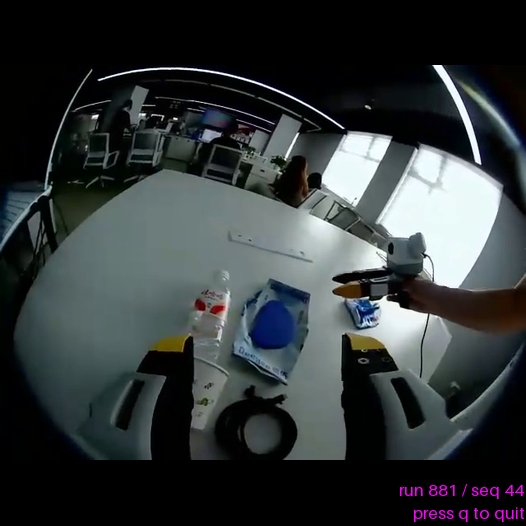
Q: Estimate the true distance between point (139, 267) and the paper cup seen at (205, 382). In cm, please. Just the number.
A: 25.6
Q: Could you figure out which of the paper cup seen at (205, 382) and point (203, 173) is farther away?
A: point (203, 173)
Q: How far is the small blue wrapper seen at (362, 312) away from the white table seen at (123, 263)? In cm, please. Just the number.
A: 60.0
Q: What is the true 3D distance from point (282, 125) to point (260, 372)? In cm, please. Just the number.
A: 634.2
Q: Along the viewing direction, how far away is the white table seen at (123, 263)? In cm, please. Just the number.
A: 25.8
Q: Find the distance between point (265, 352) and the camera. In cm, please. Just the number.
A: 25.9
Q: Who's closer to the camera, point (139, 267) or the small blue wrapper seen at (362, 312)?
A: point (139, 267)
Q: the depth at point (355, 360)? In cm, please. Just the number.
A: 7.1
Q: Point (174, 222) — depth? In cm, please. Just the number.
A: 43.7
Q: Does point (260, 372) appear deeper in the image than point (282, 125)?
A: no
